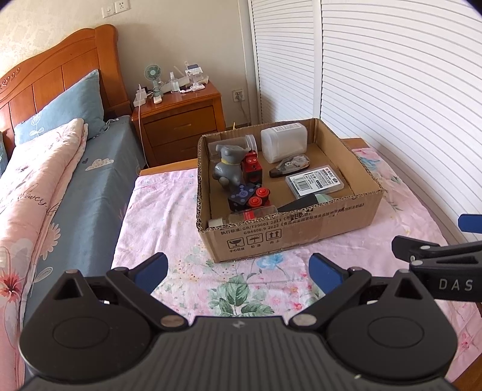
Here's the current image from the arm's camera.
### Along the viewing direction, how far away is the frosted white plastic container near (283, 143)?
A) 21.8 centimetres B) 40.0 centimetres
B) 40.0 centimetres

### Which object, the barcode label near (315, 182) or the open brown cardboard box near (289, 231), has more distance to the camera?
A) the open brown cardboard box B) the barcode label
B) the barcode label

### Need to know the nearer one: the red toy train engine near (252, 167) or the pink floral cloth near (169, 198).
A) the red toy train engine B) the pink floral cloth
A) the red toy train engine

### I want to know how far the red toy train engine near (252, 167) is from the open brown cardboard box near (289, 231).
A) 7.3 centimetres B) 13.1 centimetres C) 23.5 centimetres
B) 13.1 centimetres

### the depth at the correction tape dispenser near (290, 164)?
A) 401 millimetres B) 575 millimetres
A) 401 millimetres

